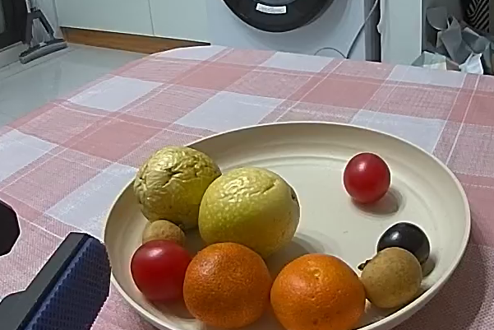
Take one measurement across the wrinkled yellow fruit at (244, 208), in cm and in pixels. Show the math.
Physical size ≈ 4.8 cm
Opposite edges: (202, 198), (298, 221)
Size in pixels = √((298 − 202)² + (221 − 198)²) = 99 px
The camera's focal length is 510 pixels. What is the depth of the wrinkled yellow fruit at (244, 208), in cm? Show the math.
Distance = focal length × physical size / size in pixels = 510 × 4.8 / 99 = 24.7 cm
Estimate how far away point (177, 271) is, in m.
0.22
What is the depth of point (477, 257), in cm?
25.2
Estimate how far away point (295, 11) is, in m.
1.46
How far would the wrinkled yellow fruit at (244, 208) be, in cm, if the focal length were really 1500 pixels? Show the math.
Distance = focal length × physical size / size in pixels = 1500 × 4.8 / 99 = 72.7 cm
